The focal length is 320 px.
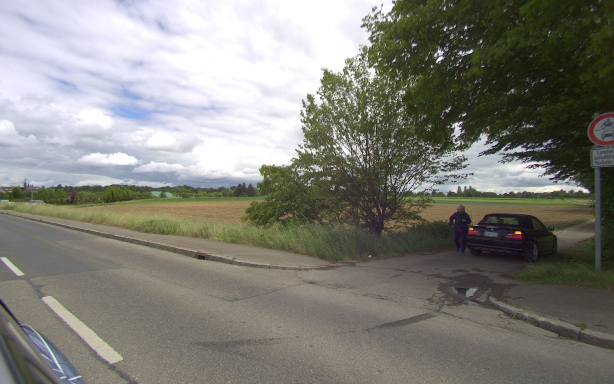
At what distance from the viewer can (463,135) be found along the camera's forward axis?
1168 centimetres

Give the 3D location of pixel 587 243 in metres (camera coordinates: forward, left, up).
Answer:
(15.21, -13.61, -2.44)

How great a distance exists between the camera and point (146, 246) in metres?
11.0

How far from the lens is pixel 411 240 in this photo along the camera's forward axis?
1152 centimetres

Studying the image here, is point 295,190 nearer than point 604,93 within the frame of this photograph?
No

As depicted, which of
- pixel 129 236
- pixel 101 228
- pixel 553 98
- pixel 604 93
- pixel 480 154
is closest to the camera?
pixel 604 93

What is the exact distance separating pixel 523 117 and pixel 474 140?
19.1 ft

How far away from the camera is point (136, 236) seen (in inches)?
509

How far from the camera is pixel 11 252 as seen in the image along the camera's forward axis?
29.9ft

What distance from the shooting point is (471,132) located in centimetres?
1170

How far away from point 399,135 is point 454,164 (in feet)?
8.98

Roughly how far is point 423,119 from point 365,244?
5513 mm

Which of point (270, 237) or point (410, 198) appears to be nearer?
point (270, 237)

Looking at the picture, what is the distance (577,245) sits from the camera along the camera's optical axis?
14634 mm

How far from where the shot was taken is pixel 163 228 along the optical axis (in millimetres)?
14048

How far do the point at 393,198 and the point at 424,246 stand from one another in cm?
309

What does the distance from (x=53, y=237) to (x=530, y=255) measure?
17906 mm

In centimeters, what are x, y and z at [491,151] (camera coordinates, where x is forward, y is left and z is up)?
(997, -593, 121)

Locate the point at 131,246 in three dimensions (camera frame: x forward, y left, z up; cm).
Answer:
(1105, 591, -186)

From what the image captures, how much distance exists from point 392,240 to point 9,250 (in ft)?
39.2

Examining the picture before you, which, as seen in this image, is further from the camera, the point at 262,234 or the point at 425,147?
the point at 425,147

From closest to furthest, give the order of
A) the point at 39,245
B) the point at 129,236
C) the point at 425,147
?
the point at 39,245
the point at 129,236
the point at 425,147

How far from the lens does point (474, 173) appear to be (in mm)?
13774
